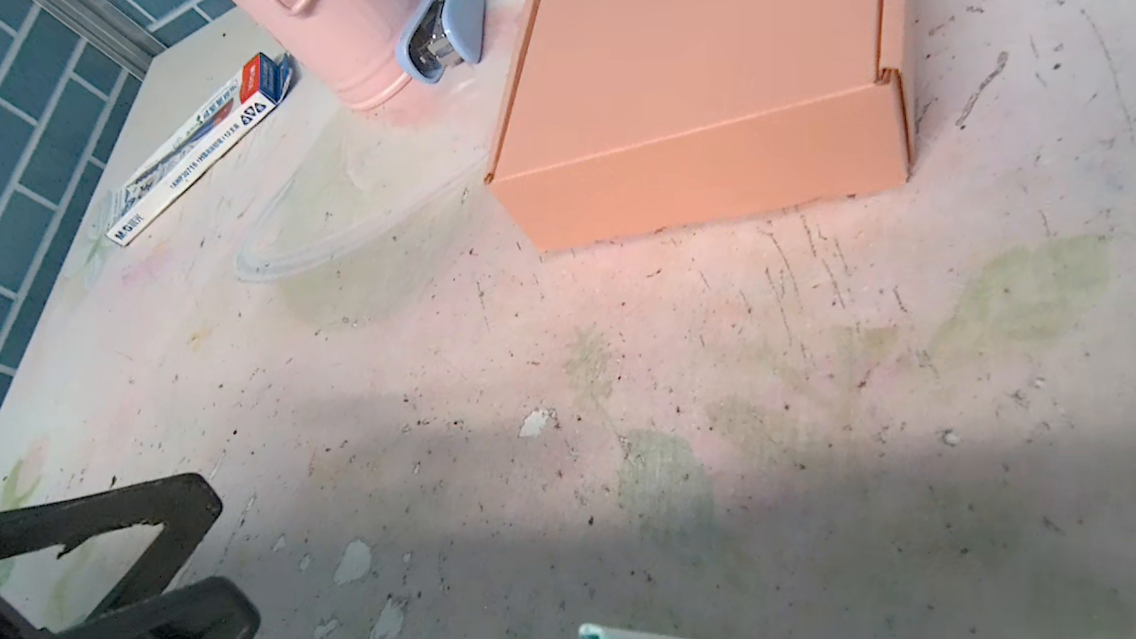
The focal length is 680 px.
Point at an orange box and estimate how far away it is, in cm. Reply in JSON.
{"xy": [714, 67], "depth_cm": 22.6}
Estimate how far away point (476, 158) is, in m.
0.35
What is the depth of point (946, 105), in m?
0.23
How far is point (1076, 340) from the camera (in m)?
0.18
